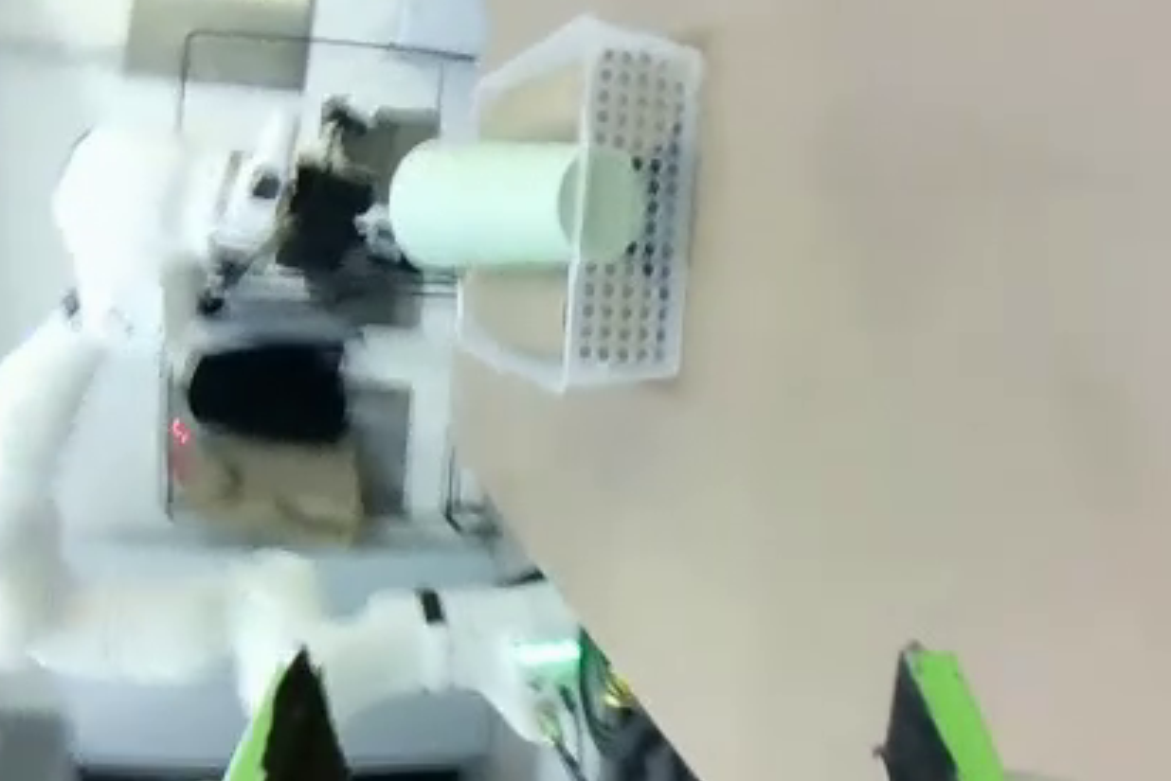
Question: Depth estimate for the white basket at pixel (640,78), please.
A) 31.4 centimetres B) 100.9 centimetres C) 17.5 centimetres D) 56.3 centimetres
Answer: D) 56.3 centimetres

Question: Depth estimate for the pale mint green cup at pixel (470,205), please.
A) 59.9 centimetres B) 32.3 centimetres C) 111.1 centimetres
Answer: A) 59.9 centimetres

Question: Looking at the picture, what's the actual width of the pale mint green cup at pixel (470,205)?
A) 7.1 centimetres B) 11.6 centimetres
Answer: A) 7.1 centimetres

